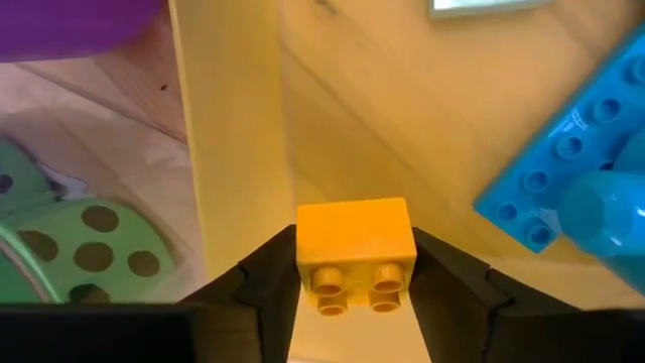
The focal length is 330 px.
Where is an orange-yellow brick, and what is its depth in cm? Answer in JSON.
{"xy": [355, 245], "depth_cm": 8.6}
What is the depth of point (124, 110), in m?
0.178
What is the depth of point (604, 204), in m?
0.098
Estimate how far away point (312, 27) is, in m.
0.142
